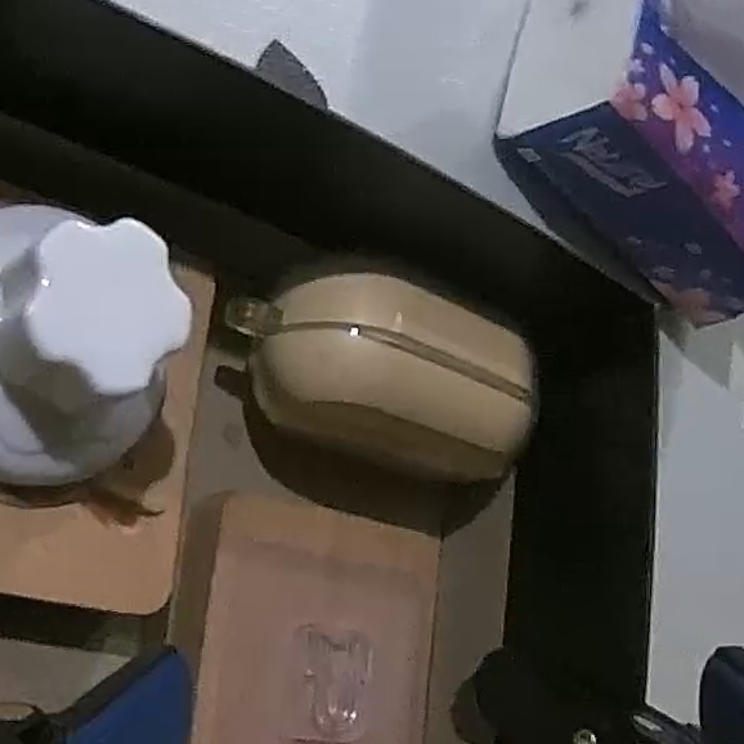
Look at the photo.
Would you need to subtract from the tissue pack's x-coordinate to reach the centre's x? yes
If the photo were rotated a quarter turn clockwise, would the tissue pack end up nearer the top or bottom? bottom
